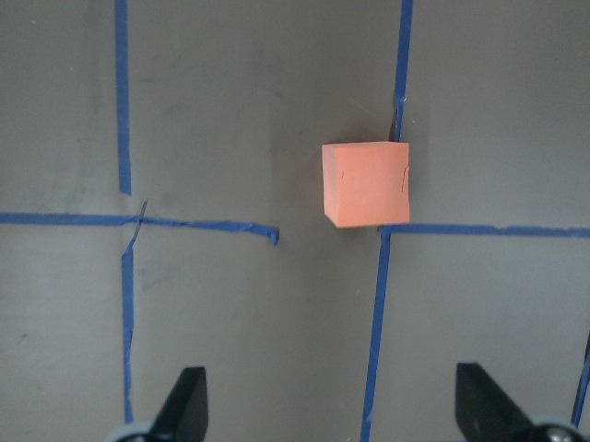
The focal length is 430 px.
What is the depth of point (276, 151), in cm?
37.6
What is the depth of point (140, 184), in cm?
36.9
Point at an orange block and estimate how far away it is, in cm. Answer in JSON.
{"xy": [365, 174], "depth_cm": 32.9}
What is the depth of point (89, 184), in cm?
36.5
